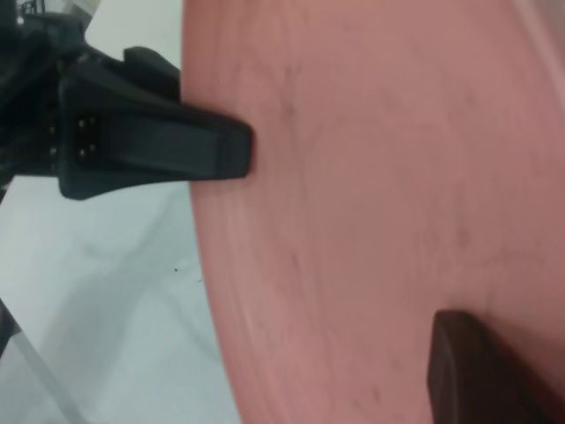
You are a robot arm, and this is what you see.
Q: What distance is the spot at pixel (x=161, y=294) from the camera at? Reply in plain English.
A: Roughly 0.481 meters from the viewpoint.
Q: Distance, the spot at pixel (x=480, y=358) to the spot at pixel (x=127, y=230)? Reply in plain English.
A: My estimate is 0.489 meters.
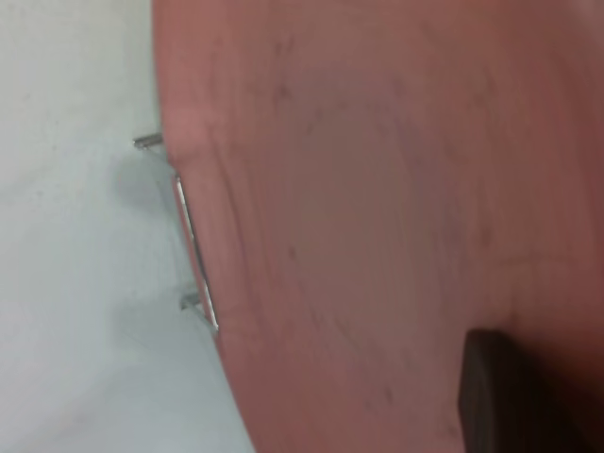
Q: What distance is the spot at pixel (x=106, y=151) from the camera at? Reply in plain English.
A: Roughly 0.291 meters from the viewpoint.
Q: Distance, the spot at pixel (x=28, y=413) to the spot at pixel (x=106, y=151)? Reply in plain English.
A: My estimate is 0.137 meters.
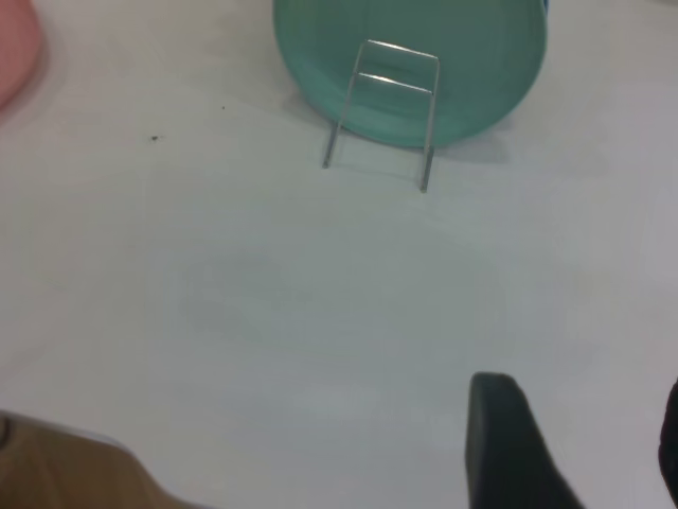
Q: What distance is the spot at pixel (x=442, y=199) from the camera at? Reply in plain English.
A: Roughly 0.530 meters from the viewpoint.
Q: Distance, the spot at pixel (x=251, y=415) to the spot at pixel (x=457, y=140)? Reply in plain English.
A: My estimate is 0.276 meters.
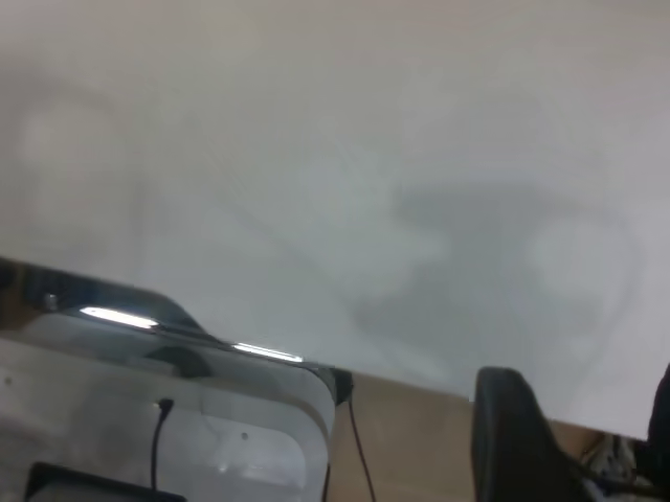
Q: What distance is the spot at pixel (x=421, y=423) from the camera at? Reply in plain English.
A: Roughly 1.267 meters from the viewpoint.
Q: Distance, the spot at pixel (x=639, y=290) to the spot at pixel (x=102, y=460)? Reply in plain English.
A: My estimate is 0.619 meters.
